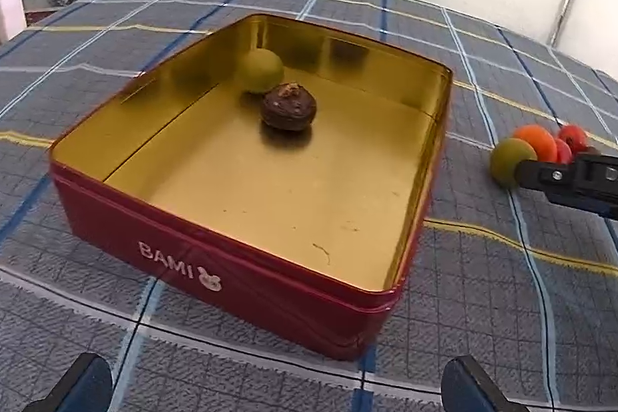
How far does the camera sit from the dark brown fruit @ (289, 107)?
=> Its depth is about 27 centimeters.
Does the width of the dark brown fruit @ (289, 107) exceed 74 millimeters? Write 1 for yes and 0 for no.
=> 0
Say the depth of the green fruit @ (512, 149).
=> Around 25 centimeters.
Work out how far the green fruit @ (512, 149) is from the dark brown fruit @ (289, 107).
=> Somewhere around 16 centimeters.
